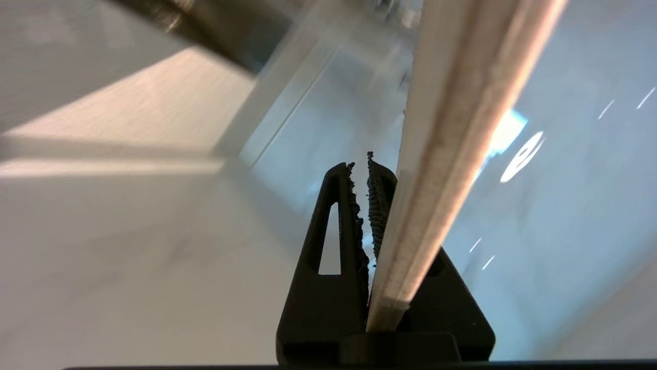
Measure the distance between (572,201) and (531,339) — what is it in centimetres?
28.4

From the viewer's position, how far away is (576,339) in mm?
624

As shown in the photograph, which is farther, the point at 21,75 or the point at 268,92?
the point at 268,92

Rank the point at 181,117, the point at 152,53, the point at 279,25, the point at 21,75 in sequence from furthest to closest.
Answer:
the point at 279,25
the point at 181,117
the point at 152,53
the point at 21,75

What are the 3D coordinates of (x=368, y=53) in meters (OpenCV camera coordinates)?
(0.079, -0.265, 0.655)

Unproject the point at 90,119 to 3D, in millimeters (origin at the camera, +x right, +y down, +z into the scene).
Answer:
(-275, -77, 379)

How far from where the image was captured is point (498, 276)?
2.143 feet

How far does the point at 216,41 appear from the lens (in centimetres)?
63.2

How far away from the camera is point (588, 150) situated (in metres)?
0.581

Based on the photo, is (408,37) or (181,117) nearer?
(181,117)

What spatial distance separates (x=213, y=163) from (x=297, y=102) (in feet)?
0.737

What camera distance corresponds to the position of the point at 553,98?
0.578 meters

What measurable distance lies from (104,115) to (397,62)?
1.630 feet

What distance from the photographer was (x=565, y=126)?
58.1 cm

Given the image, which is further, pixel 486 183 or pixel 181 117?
pixel 486 183

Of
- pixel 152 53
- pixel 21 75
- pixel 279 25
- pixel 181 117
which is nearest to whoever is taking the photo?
pixel 21 75

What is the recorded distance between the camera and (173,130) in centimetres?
51.2

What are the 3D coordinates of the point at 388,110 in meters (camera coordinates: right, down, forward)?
(0.118, -0.150, 0.654)

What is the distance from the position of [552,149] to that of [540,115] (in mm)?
66

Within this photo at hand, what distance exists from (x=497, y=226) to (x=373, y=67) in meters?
0.395

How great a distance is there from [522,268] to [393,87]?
0.434 meters

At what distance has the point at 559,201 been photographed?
610 millimetres

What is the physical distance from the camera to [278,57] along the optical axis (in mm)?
623
